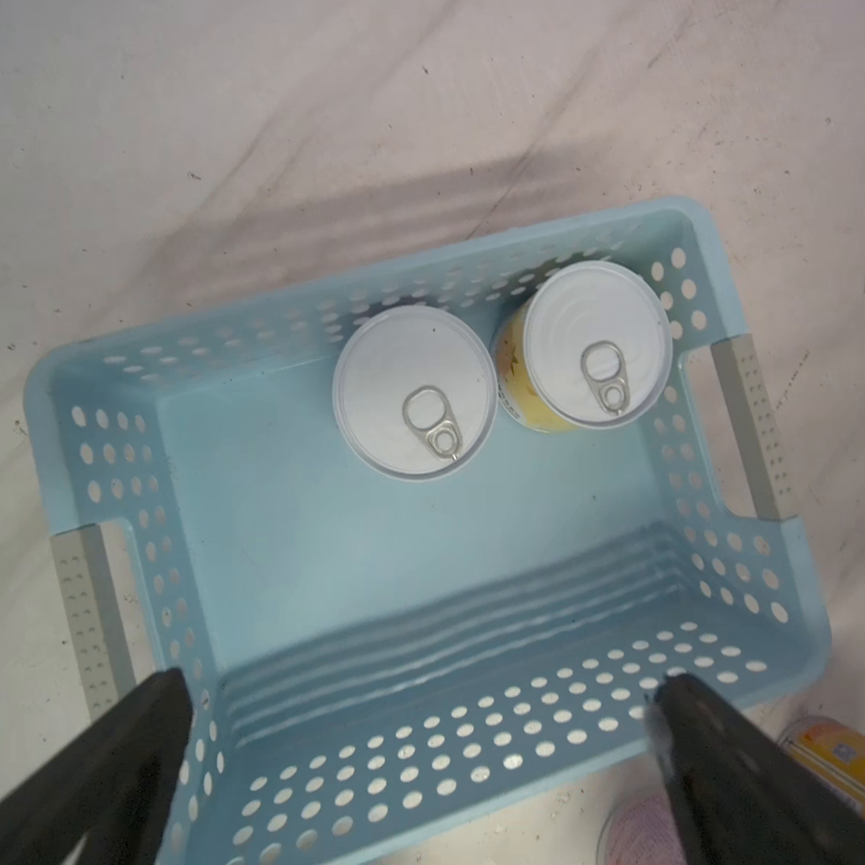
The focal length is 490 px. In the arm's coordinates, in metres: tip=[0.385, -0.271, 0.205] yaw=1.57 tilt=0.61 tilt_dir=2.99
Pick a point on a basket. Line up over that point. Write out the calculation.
Basket: at (497, 738)
Spot straight below the gripper: (395, 567)
Offset right in the image ≈ 0.044 m
Offset up in the image ≈ -0.065 m
Image right, in the arm's axes = (cos(yaw), sin(yaw)) = (cos(1.57), sin(1.57)) = (0.001, 1.000)
Image up, in the arm's axes = (-sin(yaw), cos(yaw)) = (-1.000, 0.001)
Move = offset right · image right + offset up · image up = 0.044 · (0.001, 1.000) + (-0.065) · (-1.000, 0.001) = (0.065, 0.044) m
New position = tip + move = (0.385, -0.271) + (0.065, 0.044) = (0.450, -0.227) m
Length of the move = √(0.065² + 0.044²) = 0.078 m
Lined up before moving (within 0.02 m)? 0.078 ≥ 0.02, so no
